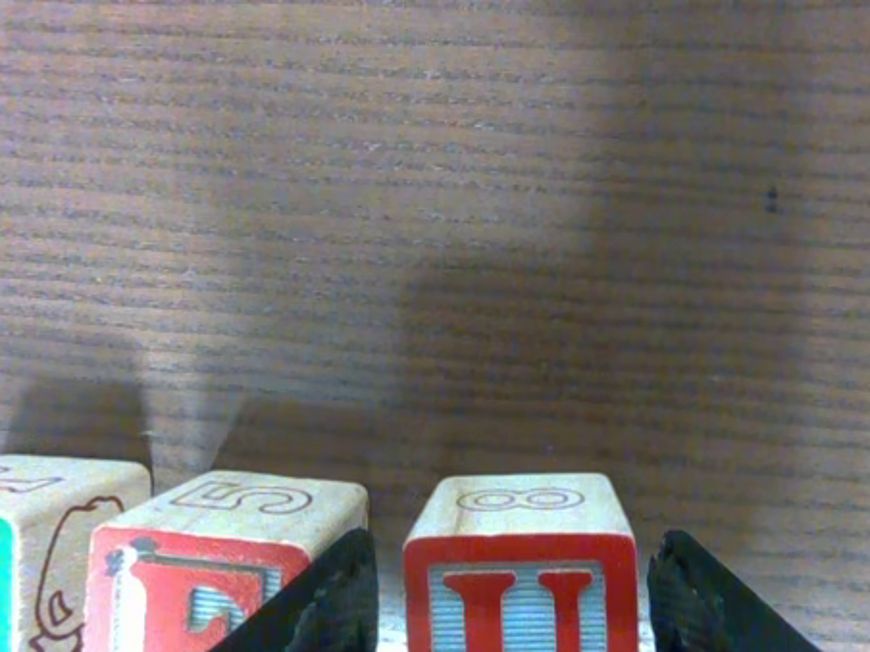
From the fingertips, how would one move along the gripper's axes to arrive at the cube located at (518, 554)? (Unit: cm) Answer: 0.2 centimetres right, 1.3 centimetres up, 1.1 centimetres back.
